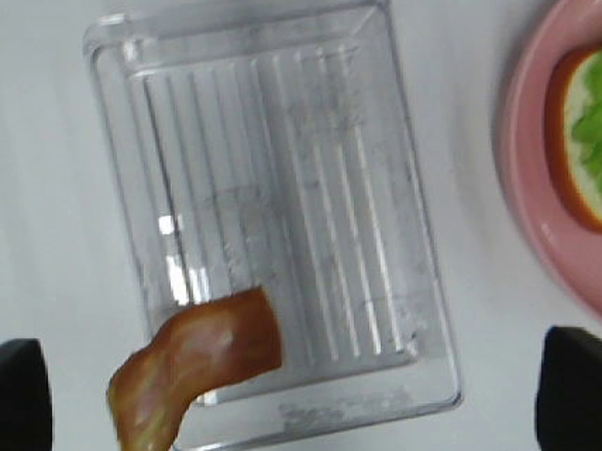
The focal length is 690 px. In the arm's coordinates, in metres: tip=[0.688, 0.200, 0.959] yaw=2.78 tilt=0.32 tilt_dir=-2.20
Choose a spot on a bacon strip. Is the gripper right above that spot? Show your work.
Bacon strip: at (195, 365)
Going straight down, the gripper lands at: (241, 237)
Error right in the picture ≈ -0.022 m
Error up in the picture ≈ -0.060 m
Picture right, in the arm's axes = (cos(yaw), sin(yaw)) = (cos(2.78), sin(2.78)) = (-0.935, 0.354)
Picture up, in the arm's axes = (-sin(yaw), cos(yaw)) = (-0.354, -0.935)
Move = error right · picture right + error up · picture up = -0.022 · (-0.935, 0.354) + (-0.060) · (-0.354, -0.935) = (0.042, 0.048) m
New position = tip + move = (0.688, 0.200) + (0.042, 0.048) = (0.730, 0.248) m
Length of the move = √(0.042² + 0.048²) = 0.064 m
Lined up (within 0.02 m)? 0.064 ≥ 0.02, so no
